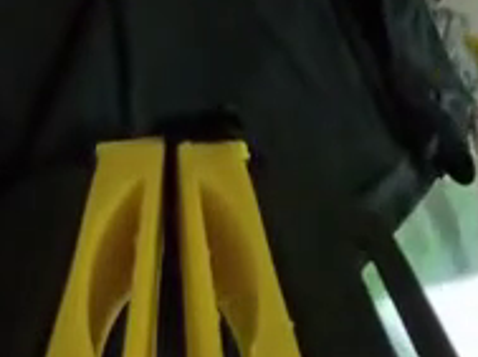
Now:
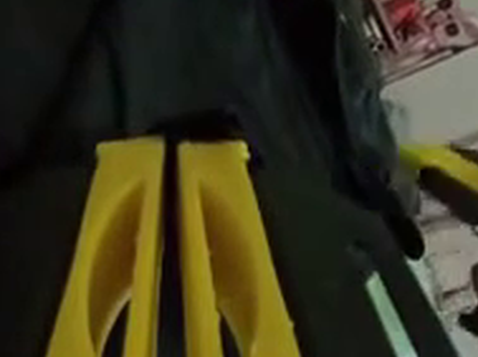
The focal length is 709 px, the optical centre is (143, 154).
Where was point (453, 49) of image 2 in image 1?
out of view
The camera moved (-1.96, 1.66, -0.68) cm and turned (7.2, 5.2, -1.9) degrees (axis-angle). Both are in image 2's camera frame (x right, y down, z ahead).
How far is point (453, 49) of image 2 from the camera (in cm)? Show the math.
Match in image 1: out of view, so can't triangulate
Estimated depth ≈ 257.5 cm
